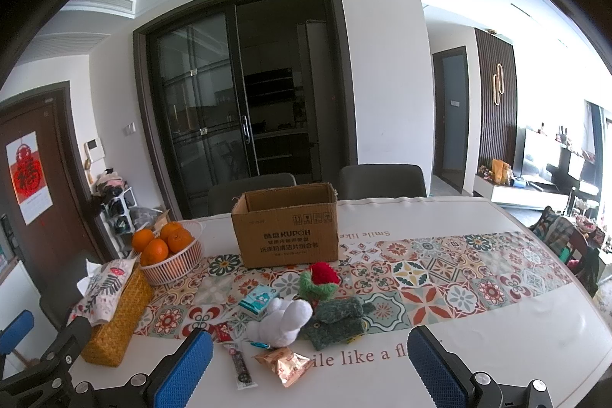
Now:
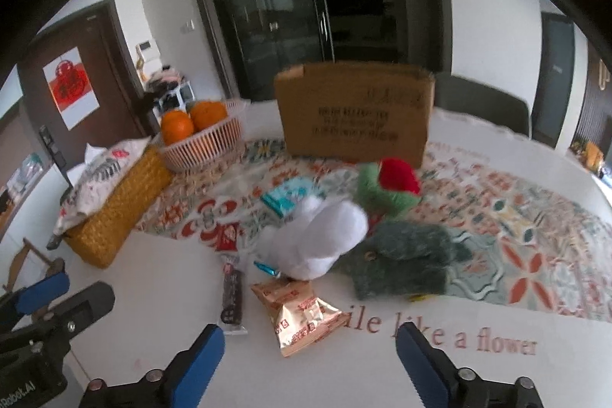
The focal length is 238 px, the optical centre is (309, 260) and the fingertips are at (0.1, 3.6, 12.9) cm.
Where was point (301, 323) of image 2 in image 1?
[289, 368]
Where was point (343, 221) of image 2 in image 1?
[300, 309]
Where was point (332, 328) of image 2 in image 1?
[307, 368]
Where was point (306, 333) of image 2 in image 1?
[294, 373]
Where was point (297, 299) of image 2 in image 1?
[284, 356]
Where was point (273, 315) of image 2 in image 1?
[273, 367]
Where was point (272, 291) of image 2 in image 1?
[268, 355]
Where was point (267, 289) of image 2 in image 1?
[265, 355]
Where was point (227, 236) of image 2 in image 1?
[224, 332]
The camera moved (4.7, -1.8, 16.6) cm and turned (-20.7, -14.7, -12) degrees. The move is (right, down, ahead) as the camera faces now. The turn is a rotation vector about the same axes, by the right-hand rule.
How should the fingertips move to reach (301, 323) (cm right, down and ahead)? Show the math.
Match in image 1: (289, 368)
Lens distortion: too large to triangulate
Depth by eye: about 19.3 cm
Right of the camera = (x - centre x) * depth / focal length = (301 - 309) * 19.3 / 238 = -0.6 cm
Down from the camera = (y - centre y) * depth / focal length = (323 - 260) * 19.3 / 238 = 5.1 cm
Offset = (right, down, depth) - fingertips = (-0.6, 5.1, 19.3) - (0.1, 3.6, 12.9) = (-0.7, 1.5, 6.4) cm
Is that point where the fingertips would close? no
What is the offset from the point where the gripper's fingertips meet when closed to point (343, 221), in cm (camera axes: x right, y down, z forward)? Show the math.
Match in image 1: (300, 309)
Lens distortion: too large to triangulate
Depth by eye: about 16.0 cm
Right of the camera = (x - centre x) * depth / focal length = (343 - 309) * 16.0 / 238 = 2.3 cm
Down from the camera = (y - centre y) * depth / focal length = (221 - 260) * 16.0 / 238 = -2.6 cm
Offset = (right, down, depth) - fingertips = (2.3, -2.6, 16.0) - (0.1, 3.6, 12.9) = (2.2, -6.2, 3.1) cm
Is that point where the fingertips would close? no
